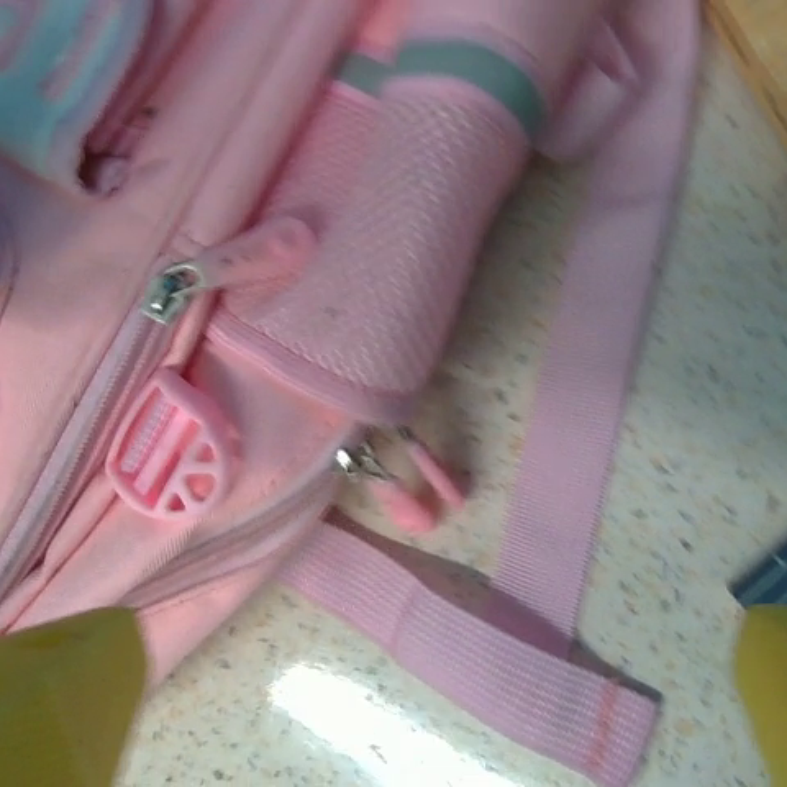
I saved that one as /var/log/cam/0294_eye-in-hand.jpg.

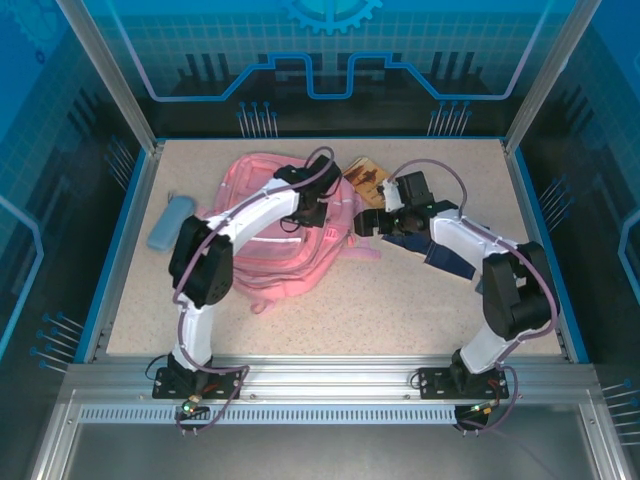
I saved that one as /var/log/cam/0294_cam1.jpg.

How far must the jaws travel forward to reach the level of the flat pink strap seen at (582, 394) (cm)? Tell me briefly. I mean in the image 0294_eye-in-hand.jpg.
Roughly 9.4 centimetres.
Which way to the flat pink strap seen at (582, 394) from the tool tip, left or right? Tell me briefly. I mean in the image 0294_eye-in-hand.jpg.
I'd say right.
